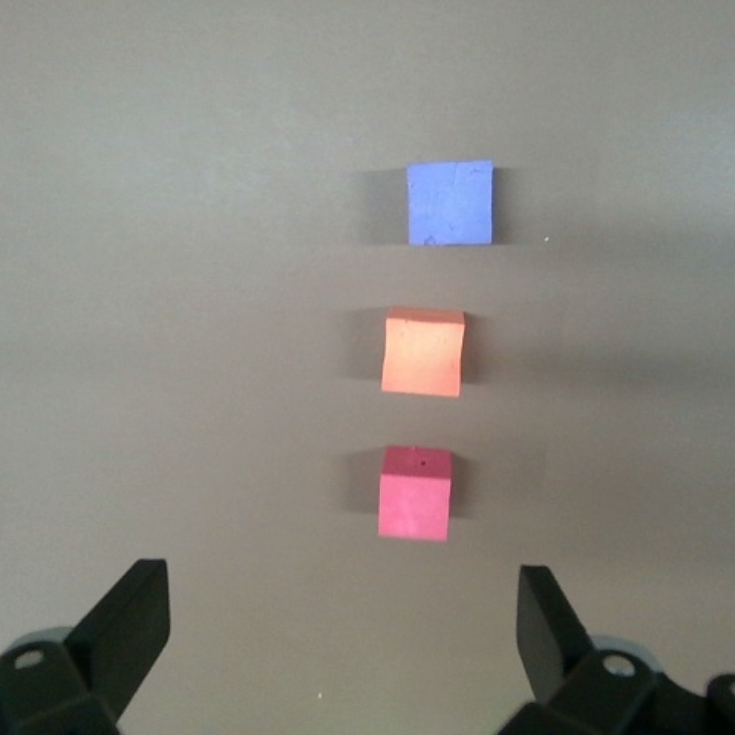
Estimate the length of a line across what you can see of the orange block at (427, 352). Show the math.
True span ≈ 6.0 cm
Edges: (384, 349), (461, 355)
Apparent span = √((461 − 384)² + (355 − 349)²) = 77 px
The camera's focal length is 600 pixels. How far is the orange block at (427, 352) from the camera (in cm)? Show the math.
Depth = focal length × true span ÷ apparent span = 600 × 6.0 ÷ 77 = 46.8 cm
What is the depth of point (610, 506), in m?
0.55
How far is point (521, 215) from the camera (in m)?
0.49
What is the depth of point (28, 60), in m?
0.49
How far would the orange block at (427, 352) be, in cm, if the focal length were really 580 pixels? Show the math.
Depth = focal length × true span ÷ apparent span = 580 × 6.0 ÷ 77 = 45.2 cm
